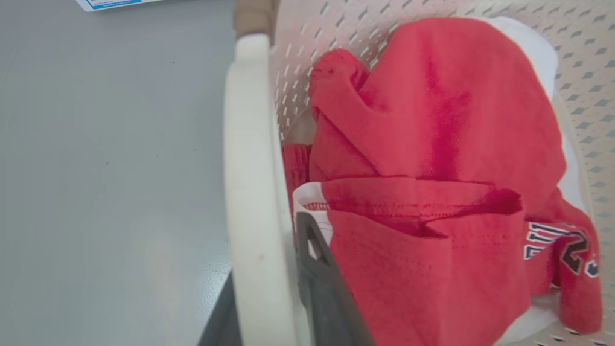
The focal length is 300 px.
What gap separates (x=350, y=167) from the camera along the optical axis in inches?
6.26

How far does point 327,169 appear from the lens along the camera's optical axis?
0.167 meters

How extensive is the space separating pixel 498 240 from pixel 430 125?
0.068 meters

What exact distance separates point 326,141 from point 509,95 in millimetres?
104

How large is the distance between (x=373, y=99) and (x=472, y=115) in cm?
5.3

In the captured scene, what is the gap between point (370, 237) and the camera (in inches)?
5.35

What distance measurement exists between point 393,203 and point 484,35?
0.110 metres

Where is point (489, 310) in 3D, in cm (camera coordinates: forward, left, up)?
(15.0, -9.4, -7.0)

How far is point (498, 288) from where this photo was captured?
15.1cm

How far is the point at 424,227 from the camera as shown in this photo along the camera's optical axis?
0.466 feet

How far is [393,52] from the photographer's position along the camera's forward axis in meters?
0.162

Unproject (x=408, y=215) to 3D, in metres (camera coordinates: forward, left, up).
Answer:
(0.143, -0.048, -0.020)

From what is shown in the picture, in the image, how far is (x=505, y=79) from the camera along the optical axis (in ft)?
0.556

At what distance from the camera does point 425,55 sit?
0.166 m

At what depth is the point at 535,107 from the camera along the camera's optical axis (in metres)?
0.176

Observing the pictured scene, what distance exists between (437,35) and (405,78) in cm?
3.4

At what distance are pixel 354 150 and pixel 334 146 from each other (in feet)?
0.040

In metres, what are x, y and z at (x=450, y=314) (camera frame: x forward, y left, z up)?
(0.137, -0.067, -0.067)
